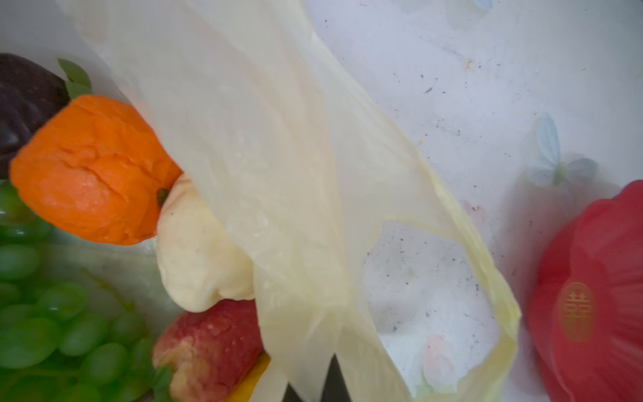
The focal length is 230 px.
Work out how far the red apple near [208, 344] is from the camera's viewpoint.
approximately 116 mm

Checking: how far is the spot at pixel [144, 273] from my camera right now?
approximately 150 mm

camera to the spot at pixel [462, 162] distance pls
approximately 225 mm

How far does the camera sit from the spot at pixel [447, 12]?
approximately 233 mm

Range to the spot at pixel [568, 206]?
approximately 260 mm

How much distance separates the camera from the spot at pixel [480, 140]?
approximately 233 mm

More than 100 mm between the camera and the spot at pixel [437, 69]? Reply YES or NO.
YES

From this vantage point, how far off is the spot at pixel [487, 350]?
approximately 218 mm

